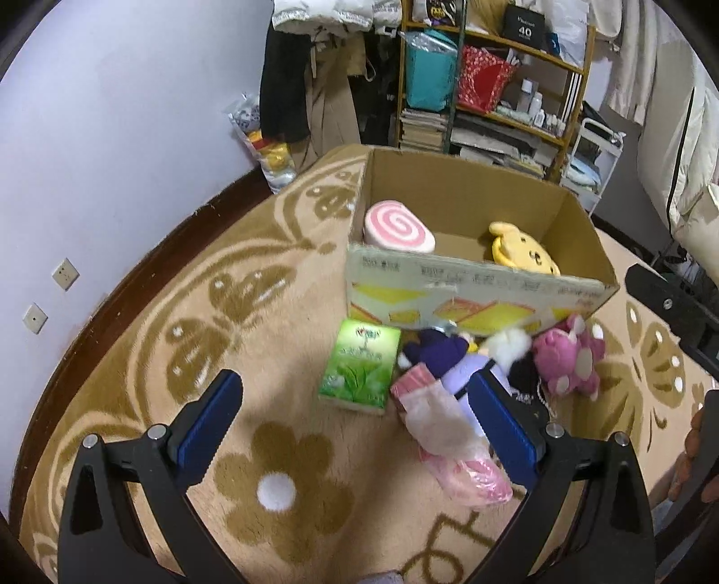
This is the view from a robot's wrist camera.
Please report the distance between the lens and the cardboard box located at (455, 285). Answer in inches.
Roughly 7.5 in from the viewpoint.

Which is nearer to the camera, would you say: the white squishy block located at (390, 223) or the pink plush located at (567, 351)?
Closer: the pink plush

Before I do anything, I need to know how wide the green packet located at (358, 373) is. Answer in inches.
Probably around 2.0 in.

